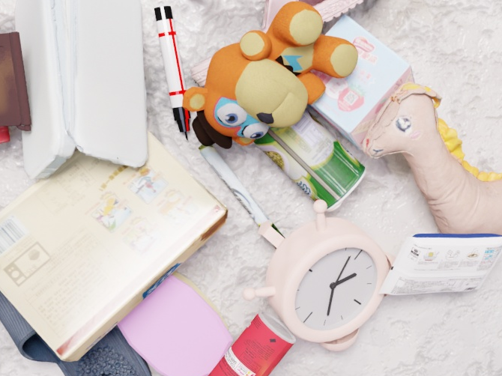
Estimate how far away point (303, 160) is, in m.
0.72
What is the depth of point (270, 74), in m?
0.61
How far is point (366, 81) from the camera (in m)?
0.69
